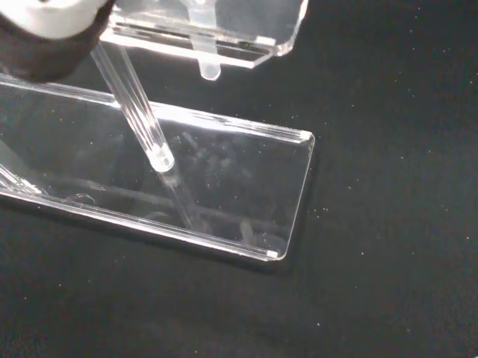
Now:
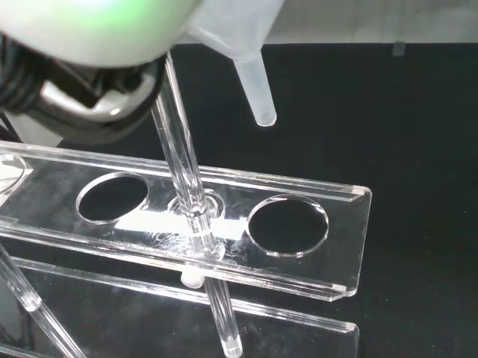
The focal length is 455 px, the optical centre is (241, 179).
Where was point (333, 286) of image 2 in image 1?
[257, 40]
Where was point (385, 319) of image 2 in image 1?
[347, 127]
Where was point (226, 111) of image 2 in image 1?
out of view
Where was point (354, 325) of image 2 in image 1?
[310, 134]
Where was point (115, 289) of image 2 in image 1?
[20, 91]
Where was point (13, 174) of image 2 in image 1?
out of view
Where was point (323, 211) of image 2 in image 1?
out of view
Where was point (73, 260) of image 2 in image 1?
out of view
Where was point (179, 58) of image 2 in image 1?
out of view
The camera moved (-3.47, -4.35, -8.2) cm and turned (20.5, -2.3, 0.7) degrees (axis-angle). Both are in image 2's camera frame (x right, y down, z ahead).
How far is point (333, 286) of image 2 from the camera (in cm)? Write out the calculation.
Match in image 1: (257, 40)
Lens distortion: small
With the camera's turn undone = (257, 40) rotated by (-20.5, 2.3, -0.7) degrees = (274, 207)
Shift in y = 207 − 286 = -79 px
Pixels from centre = 207 − 179 = 28 px
Depth = (focal length × move down − pixels from centre × move ahead) ÷ shift = (455 × (-4.35) − 28 × (-8.2)) ÷ (-79) = (-1979.25 − (-229.6)) ÷ (-79) = -1749.65 ÷ (-79) = 22.1 cm
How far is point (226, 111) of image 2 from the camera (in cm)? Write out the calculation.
Match in image 1: out of view, so can't triangulate
Depth by eye ≈ 66.9 cm
